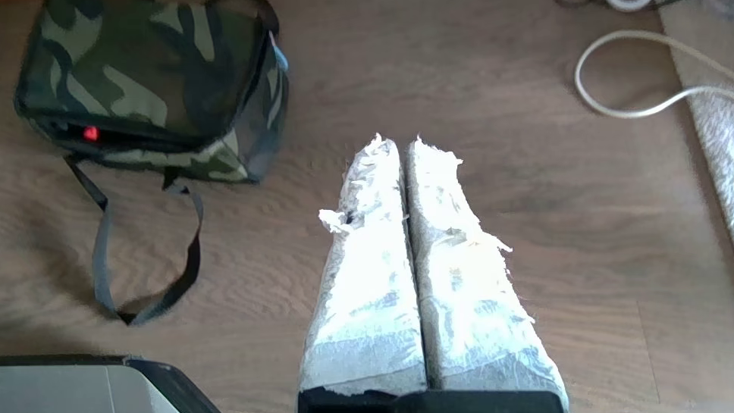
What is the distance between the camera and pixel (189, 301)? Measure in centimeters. It's 68.8 centimeters away.
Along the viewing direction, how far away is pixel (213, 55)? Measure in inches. 23.7 inches from the camera.
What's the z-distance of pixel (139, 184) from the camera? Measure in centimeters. Its depth is about 74.7 centimeters.
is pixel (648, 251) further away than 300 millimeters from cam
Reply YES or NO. YES
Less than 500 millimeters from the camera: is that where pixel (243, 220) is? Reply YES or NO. NO
